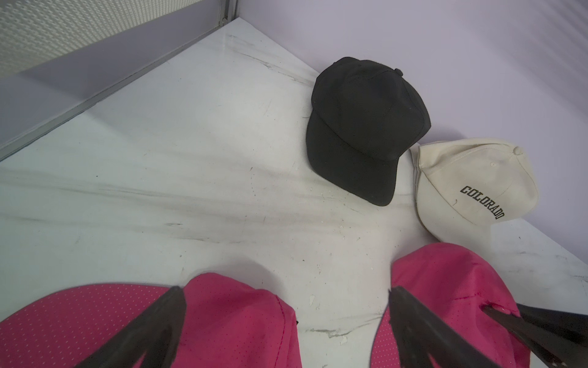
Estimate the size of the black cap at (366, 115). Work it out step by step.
True size ≈ 20.5 cm
Endpoints: (331, 182), (391, 68)
Size in the image = √((391 − 331)² + (182 − 68)²) = 129 px
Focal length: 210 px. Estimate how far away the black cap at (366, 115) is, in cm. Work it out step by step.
Distance from the camera = focal length × true size / size in the image = 210 × 20.5 / 129 = 33.4 cm
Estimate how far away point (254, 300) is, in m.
0.184
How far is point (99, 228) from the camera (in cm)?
20.8
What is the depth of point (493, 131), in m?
0.453
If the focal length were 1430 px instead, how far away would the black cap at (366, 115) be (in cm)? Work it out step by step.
Distance from the camera = focal length × true size / size in the image = 1430 × 20.5 / 129 = 227.2 cm
